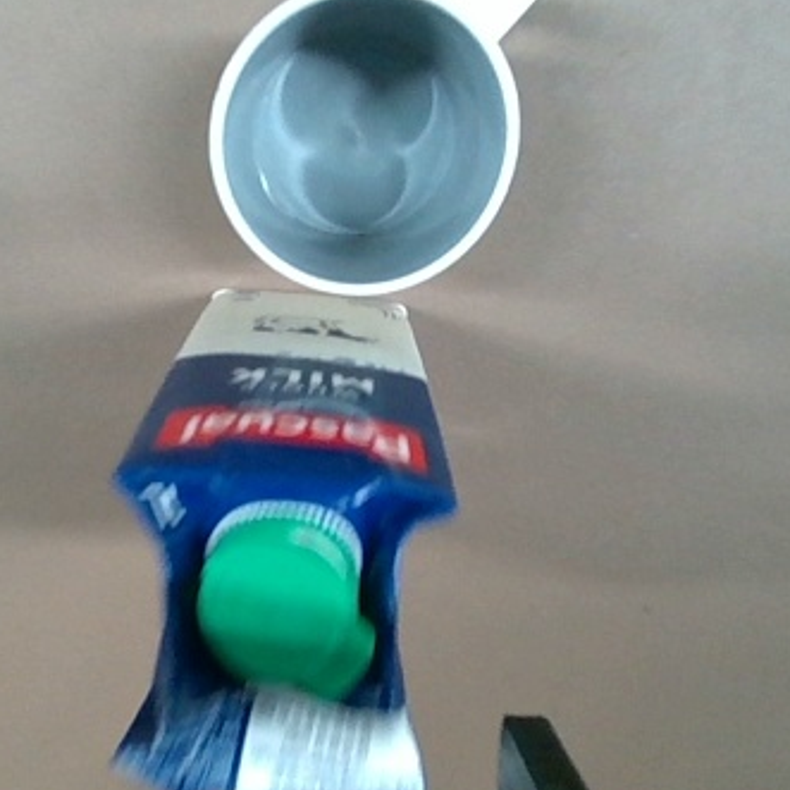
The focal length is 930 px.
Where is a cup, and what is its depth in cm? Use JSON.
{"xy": [366, 101], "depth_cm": 32.9}
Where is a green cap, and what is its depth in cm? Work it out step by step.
Location: (275, 609)
Edge pixels: (274, 680), (309, 505)
Size in the image = sqrt((309 - 274)**2 + (680 - 505)**2) = 178 px
True size ~ 3.5 cm
Depth = focal length * true size / size in the image = 930 * 3.5 / 178 = 18.3 cm
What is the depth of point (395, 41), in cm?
31.3
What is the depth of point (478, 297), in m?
0.35
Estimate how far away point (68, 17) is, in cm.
32.9
